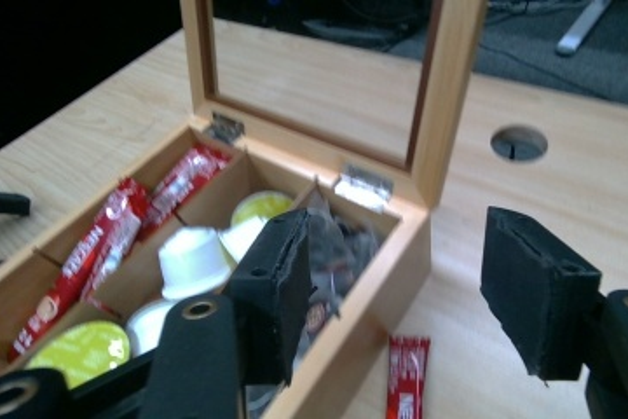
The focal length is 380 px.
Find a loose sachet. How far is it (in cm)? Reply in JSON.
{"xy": [407, 377], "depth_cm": 23.0}
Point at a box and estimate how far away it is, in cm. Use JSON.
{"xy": [372, 329], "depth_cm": 21.9}
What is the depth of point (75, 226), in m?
0.267
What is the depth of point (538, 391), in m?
0.225
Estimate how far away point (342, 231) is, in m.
0.244
